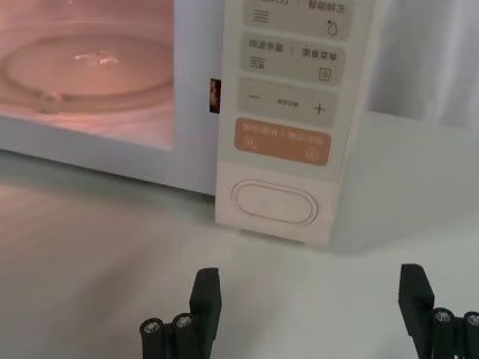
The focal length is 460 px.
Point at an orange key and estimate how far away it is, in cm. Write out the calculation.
Pixel: (284, 142)
Edges: (235, 133), (329, 150)
Size in pixels = sqrt((329 - 235)**2 + (150 - 133)**2) = 96 px
Actual size ~ 5.9 cm
Distance = focal length * actual size / size in pixels = 460 * 5.9 / 96 = 28.3 cm
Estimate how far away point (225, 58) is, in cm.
26.1
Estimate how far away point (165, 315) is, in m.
0.264
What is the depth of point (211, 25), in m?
0.255
